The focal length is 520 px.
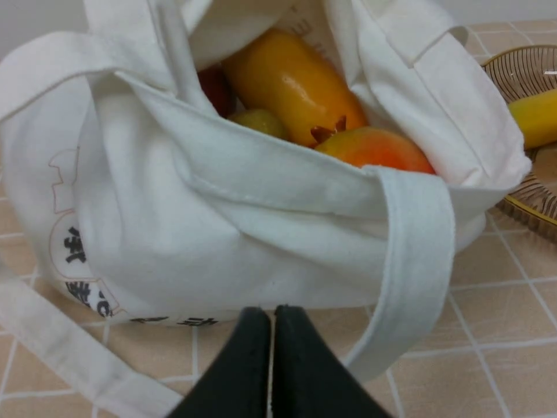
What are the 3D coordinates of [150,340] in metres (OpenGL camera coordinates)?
(-0.068, -0.070, -0.278)

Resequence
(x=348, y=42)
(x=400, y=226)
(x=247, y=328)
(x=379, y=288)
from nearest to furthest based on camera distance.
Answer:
(x=247, y=328) < (x=400, y=226) < (x=379, y=288) < (x=348, y=42)

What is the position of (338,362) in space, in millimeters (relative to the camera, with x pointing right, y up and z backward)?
(10, -26, -90)

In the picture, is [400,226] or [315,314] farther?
[315,314]

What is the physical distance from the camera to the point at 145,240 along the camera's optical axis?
20.2 centimetres

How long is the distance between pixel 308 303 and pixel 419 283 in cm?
8.1

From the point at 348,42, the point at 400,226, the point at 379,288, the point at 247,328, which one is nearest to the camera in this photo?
the point at 247,328

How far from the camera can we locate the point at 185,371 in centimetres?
26.3

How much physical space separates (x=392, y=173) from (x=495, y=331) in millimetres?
151

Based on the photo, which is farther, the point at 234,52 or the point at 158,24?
the point at 234,52

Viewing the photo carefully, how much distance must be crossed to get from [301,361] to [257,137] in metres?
0.098

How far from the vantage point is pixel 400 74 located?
0.273 metres

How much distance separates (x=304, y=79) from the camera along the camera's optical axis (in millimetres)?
309

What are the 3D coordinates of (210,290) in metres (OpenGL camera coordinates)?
(-0.027, -0.033, -0.210)

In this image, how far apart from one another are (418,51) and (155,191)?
0.505 ft

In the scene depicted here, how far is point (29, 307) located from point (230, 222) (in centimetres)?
15.4

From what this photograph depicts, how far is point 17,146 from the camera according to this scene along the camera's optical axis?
0.262m

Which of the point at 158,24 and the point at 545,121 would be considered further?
the point at 545,121

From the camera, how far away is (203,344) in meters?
0.275

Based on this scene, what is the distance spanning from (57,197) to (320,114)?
150 mm

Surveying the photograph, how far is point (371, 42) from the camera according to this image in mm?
281

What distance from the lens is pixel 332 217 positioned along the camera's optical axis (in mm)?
196

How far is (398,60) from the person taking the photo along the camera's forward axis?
274 millimetres
